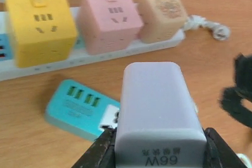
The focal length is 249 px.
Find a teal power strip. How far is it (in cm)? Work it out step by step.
Pixel: (81, 108)
Edge pixels: (72, 132), (92, 89)
Apparent size = sqrt((92 - 72)^2 + (132 - 89)^2) = 47 px
Real size: about 5.4 cm
Distance from the camera = focal length * real size / apparent size = 249 * 5.4 / 47 = 28.6 cm
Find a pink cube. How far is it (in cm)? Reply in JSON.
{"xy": [112, 19], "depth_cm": 29.1}
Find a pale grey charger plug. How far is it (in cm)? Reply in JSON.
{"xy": [159, 114], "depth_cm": 8.3}
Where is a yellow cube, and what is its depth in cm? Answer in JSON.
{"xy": [40, 25], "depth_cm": 24.6}
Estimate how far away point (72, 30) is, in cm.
26.1
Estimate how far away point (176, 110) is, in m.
0.085
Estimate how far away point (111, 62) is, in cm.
36.7
